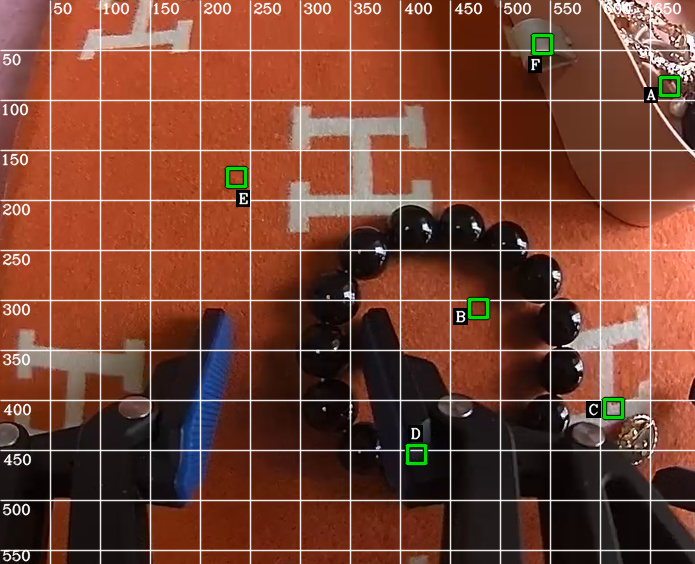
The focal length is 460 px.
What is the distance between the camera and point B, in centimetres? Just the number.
13.9

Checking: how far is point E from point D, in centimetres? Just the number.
10.0

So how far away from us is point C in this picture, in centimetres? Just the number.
13.8

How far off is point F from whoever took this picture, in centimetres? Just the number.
12.7

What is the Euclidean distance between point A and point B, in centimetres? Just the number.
13.3

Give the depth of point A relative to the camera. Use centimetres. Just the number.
14.7

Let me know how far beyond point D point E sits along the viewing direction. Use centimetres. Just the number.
6.0

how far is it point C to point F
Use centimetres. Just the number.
12.8

